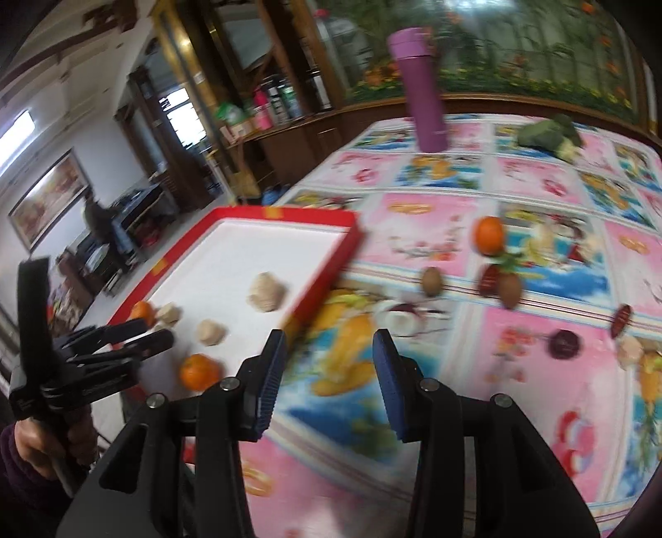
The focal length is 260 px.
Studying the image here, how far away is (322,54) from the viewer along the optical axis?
1050mm

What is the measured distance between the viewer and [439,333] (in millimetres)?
161

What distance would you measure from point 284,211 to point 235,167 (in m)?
2.073

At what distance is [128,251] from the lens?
2693 millimetres

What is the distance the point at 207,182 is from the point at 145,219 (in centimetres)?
121.4

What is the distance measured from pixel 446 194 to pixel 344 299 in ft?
0.609

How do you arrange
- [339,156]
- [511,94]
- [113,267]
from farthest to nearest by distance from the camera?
[113,267] > [511,94] > [339,156]

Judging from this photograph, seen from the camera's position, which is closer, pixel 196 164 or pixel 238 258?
pixel 238 258

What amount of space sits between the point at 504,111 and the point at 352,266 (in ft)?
3.949

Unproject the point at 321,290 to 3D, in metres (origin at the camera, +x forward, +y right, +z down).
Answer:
(0.211, -0.005, 0.015)

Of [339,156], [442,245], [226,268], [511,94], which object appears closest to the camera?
[442,245]

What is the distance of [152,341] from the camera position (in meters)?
0.173

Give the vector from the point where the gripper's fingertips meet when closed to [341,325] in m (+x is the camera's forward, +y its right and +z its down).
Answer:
(0.067, 0.010, 0.005)

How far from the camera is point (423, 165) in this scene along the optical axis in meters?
0.356

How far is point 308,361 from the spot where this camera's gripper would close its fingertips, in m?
0.062

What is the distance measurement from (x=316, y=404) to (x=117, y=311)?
0.312 m

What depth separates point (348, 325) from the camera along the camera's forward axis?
0.195 m

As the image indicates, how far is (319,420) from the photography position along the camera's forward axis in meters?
0.144

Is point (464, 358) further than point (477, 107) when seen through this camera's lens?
No

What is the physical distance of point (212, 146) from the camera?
197.0 cm

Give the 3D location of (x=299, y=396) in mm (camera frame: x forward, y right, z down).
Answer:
(162, -20, 86)

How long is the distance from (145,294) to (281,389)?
27.2 cm

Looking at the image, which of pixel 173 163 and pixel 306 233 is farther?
pixel 173 163

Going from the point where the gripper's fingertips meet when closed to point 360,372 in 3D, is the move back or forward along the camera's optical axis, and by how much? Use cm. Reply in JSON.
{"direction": "forward", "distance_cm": 3.2}

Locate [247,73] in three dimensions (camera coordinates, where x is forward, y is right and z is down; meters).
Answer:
(1.642, -0.703, -1.748)

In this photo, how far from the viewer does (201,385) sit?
16.6 cm

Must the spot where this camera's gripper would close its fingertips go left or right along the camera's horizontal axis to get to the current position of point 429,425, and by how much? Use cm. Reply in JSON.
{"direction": "right", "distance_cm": 2.7}
